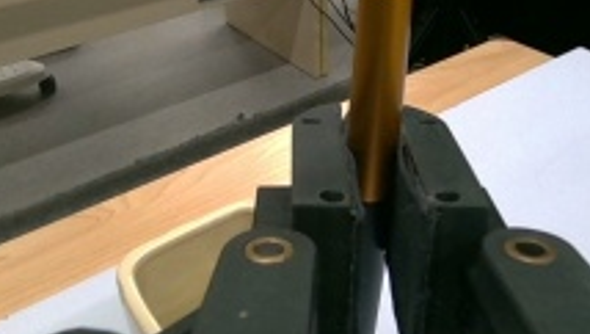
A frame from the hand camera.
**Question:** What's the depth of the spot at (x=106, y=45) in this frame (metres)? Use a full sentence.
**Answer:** The spot at (x=106, y=45) lies at roughly 2.11 meters from the camera.

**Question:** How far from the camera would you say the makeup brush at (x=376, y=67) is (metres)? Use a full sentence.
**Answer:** In camera coordinates, the makeup brush at (x=376, y=67) has a depth of 0.09 meters.

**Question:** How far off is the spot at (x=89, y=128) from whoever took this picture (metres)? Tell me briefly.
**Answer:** The spot at (x=89, y=128) is at a depth of 1.68 meters.

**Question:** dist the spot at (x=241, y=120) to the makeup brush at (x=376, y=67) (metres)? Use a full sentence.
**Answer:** The segment joining the spot at (x=241, y=120) and the makeup brush at (x=376, y=67) has a length of 1.61 meters.

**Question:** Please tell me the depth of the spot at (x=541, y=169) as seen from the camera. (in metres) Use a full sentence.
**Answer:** In camera coordinates, the spot at (x=541, y=169) has a depth of 0.48 meters.

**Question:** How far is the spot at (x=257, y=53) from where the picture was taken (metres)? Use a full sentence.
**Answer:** The z-distance from the camera to the spot at (x=257, y=53) is 2.02 meters.

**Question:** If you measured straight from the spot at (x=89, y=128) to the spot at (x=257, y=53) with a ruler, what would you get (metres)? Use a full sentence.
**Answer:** The real-world distance between the spot at (x=89, y=128) and the spot at (x=257, y=53) is approximately 0.63 meters.

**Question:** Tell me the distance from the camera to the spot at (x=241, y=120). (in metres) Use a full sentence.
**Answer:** The spot at (x=241, y=120) lies at roughly 1.69 meters from the camera.

